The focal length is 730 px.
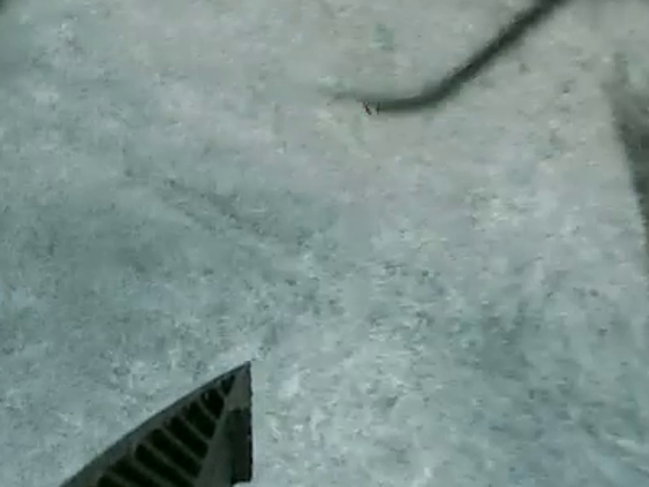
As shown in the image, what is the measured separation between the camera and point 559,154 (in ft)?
0.791

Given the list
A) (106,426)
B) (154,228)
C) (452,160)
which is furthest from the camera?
(452,160)

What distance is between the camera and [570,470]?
0.202 m

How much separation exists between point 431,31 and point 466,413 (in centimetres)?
12.8

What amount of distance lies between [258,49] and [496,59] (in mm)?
80

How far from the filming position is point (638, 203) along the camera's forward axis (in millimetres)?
239

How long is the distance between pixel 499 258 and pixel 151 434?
0.142 m

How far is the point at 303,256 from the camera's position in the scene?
0.214 m

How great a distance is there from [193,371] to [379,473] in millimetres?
57

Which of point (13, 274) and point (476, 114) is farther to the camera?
point (476, 114)

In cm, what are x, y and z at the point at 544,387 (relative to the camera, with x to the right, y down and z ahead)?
(6.3, 4.1, 21.0)

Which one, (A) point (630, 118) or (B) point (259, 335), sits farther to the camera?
(A) point (630, 118)

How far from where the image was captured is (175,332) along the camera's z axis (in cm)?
20.0

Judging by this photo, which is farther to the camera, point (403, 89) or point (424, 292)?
point (403, 89)

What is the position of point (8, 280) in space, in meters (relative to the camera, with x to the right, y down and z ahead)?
(-0.087, 0.010, 0.198)

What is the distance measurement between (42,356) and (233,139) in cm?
8.5

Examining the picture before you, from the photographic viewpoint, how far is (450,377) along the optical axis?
0.206 meters

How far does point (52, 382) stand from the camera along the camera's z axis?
0.190m

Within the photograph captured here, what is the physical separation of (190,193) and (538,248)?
0.107 m

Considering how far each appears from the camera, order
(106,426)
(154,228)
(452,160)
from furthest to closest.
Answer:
(452,160)
(154,228)
(106,426)

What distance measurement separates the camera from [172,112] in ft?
0.741

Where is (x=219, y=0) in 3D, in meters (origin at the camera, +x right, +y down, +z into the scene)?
(-0.035, -0.080, 0.244)

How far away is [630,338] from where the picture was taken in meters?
0.220
